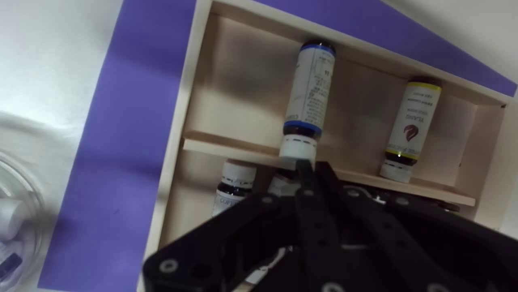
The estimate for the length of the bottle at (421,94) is 80 mm.
